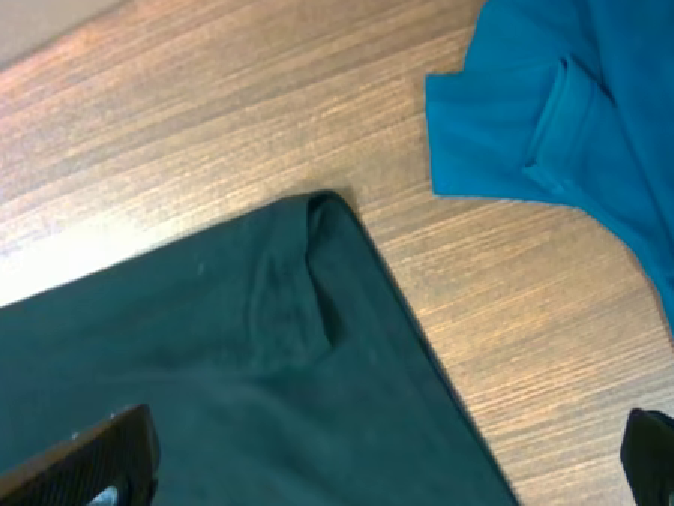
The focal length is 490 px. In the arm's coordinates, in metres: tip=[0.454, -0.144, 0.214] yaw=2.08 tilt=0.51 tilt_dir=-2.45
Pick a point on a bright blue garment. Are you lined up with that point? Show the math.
Bright blue garment: at (667, 105)
Going straight down, the gripper lands at: (437, 332)
Offset right in the image ≈ 0.141 m
Offset up in the image ≈ 0.141 m
Image right, in the arm's axes = (cos(yaw), sin(yaw)) = (cos(2.08), sin(2.08)) = (-0.487, 0.873)
Image up, in the arm's axes = (-sin(yaw), cos(yaw)) = (-0.873, -0.487)
Move = offset right × image right + offset up × image up = 0.141 × (-0.487, 0.873) + 0.141 × (-0.873, -0.487) = (-0.192, 0.054) m
Goal = tip + move = (0.454, -0.144) + (-0.192, 0.054) = (0.262, -0.090) m
Distance to move = √((-0.192)² + 0.054²) = 0.199 m
Lined up (within 0.02 m)? 0.199 ≥ 0.02, so no
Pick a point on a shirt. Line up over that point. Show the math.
Shirt: at (246, 329)
Going straight down, the gripper lands at: (437, 332)
Offset right in the image ≈ -0.130 m
Offset up in the image ≈ -0.001 m
Image right, in the arm's axes = (cos(yaw), sin(yaw)) = (cos(2.08), sin(2.08)) = (-0.487, 0.873)
Image up, in the arm's axes = (-sin(yaw), cos(yaw)) = (-0.873, -0.487)
Move = offset right × image right + offset up × image up = -0.130 × (-0.487, 0.873) + (-0.001) × (-0.873, -0.487) = (0.064, -0.113) m
Goal = tip + move = (0.454, -0.144) + (0.064, -0.113) = (0.518, -0.257) m
Distance to move = √(0.064² + (-0.113)²) = 0.130 m
Lined up already (within 0.02 m)? 0.130 ≥ 0.02, so no
